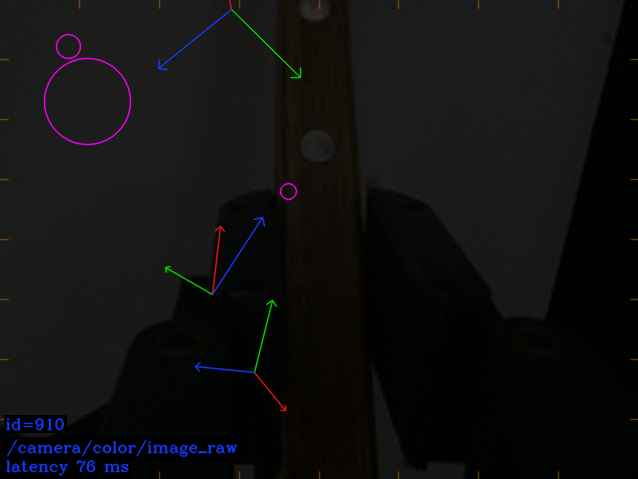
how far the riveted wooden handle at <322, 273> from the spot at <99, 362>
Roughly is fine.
60 mm
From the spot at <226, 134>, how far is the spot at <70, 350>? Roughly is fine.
56 mm
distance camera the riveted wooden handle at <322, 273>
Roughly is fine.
89 mm
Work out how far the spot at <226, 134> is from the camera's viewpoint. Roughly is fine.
136 mm
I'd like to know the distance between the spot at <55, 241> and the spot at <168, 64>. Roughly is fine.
45 mm
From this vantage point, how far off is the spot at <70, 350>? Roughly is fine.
123 mm
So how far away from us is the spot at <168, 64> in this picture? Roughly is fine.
135 mm
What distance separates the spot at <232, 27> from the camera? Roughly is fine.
139 mm
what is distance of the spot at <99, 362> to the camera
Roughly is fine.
124 mm
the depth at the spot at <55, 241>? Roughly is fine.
125 mm
